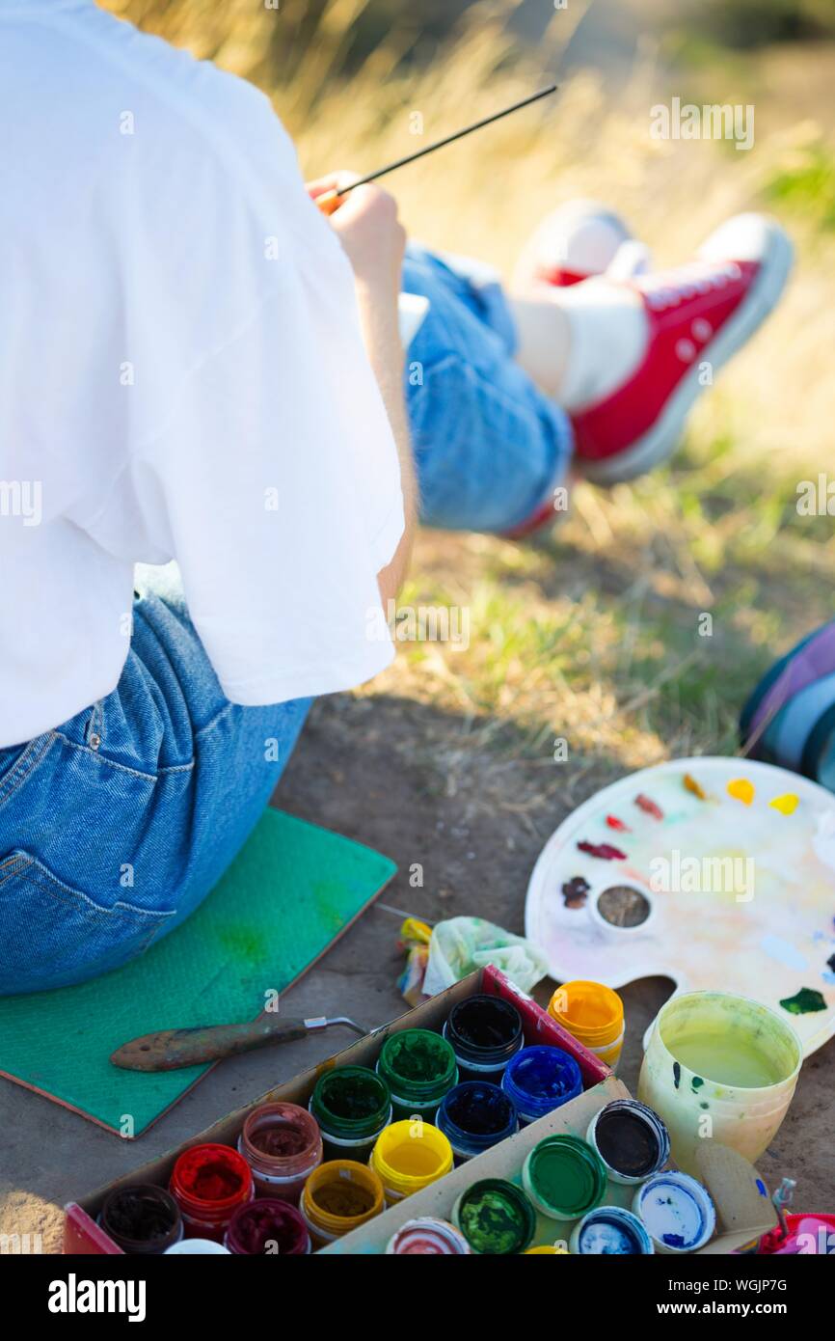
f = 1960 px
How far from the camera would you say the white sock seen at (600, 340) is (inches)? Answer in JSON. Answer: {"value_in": 53.3}
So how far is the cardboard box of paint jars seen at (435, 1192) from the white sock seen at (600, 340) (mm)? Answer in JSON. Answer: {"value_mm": 721}
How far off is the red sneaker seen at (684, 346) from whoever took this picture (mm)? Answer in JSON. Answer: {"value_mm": 1405}
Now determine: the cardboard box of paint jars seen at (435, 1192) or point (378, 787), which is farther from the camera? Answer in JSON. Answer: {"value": "point (378, 787)"}
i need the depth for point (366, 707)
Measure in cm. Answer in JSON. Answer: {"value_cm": 122.5}
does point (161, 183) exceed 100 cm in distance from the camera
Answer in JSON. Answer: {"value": false}
